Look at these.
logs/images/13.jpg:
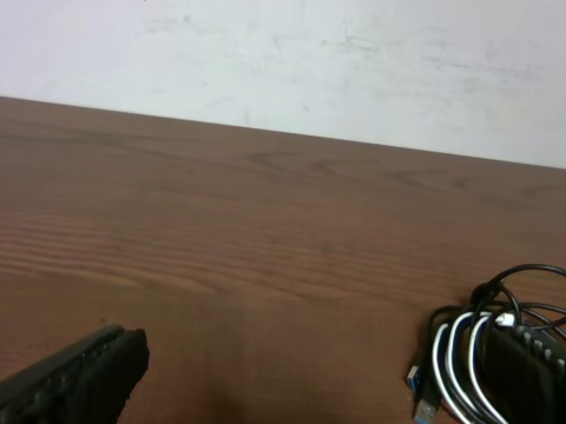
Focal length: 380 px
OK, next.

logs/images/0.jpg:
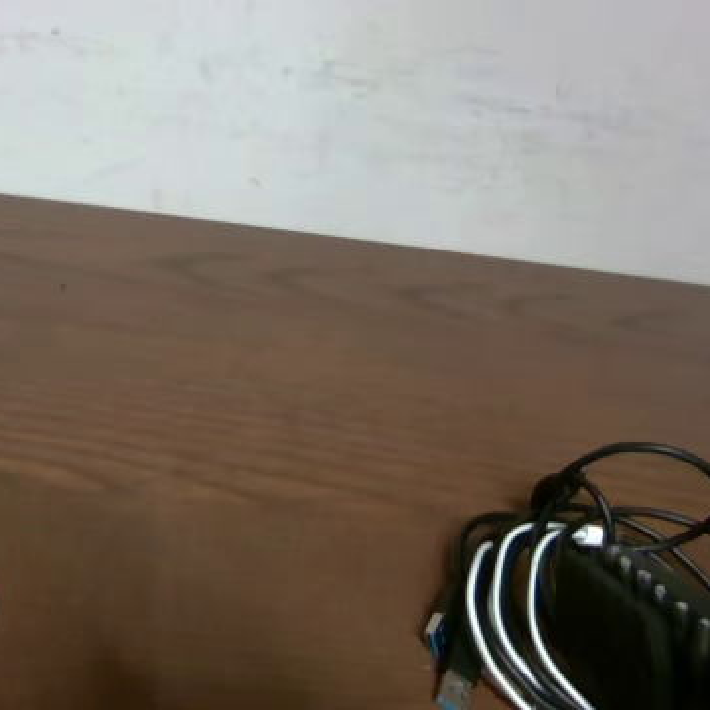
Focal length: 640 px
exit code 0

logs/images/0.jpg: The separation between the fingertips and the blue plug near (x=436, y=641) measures 21 centimetres.
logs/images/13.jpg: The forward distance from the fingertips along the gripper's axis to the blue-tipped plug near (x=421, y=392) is 11 centimetres.
